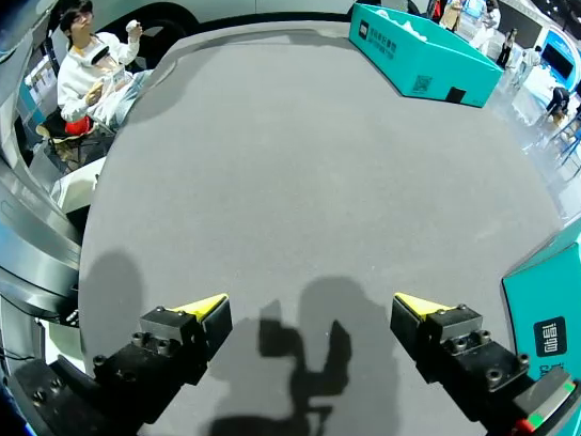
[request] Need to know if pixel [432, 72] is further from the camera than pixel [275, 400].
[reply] yes
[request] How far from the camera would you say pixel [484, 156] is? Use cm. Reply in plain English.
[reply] Pixel [484, 156] appears at a camera distance of 31.2 cm.
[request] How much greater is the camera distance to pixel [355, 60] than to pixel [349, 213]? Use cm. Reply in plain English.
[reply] The depth of pixel [355, 60] exceeds that of pixel [349, 213] by 19.7 cm.
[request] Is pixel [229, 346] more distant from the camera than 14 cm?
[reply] yes
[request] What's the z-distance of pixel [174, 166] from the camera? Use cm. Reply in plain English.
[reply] Pixel [174, 166] appears at a camera distance of 30.4 cm.
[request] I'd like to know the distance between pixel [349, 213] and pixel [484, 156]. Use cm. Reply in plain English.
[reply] Straight-line distance, pixel [349, 213] to pixel [484, 156]: 33.4 cm.
